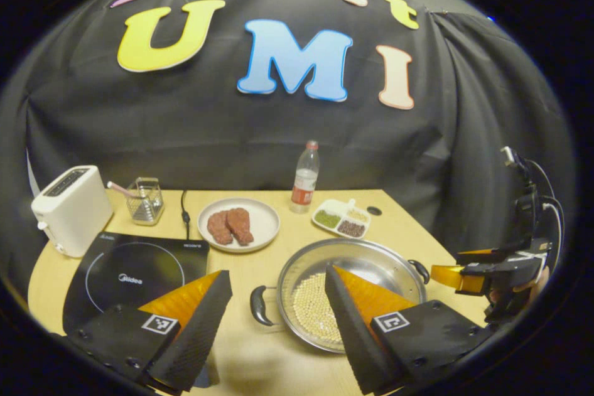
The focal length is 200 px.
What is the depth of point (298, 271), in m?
0.338
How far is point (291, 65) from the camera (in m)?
0.496
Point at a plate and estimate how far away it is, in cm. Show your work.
Pixel: (264, 218)
Endpoints: (198, 225), (279, 225)
Size in pixels = 279 - 198 = 81 px
True size: about 21.4 cm
Depth = focal length * true size / size in pixels = 200 * 21.4 / 81 = 52.8 cm
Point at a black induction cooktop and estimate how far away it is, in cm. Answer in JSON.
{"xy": [135, 267], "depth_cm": 28.2}
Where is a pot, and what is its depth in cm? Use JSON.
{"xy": [364, 258], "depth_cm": 37.3}
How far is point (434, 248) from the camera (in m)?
0.434
